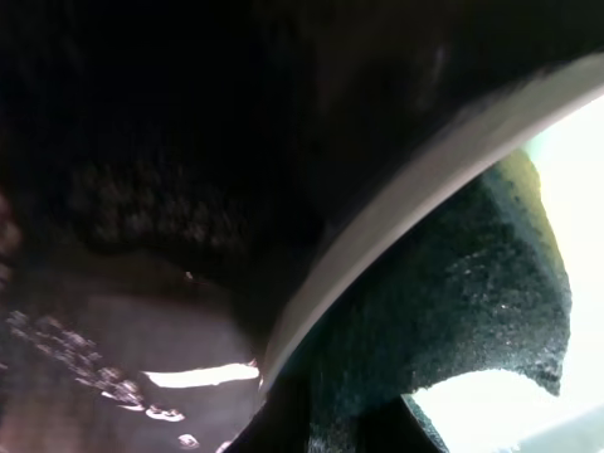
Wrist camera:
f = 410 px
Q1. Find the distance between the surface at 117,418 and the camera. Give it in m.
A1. 0.104 m

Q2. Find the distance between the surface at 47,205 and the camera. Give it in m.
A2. 0.070 m

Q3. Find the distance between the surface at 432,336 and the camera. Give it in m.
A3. 0.077 m

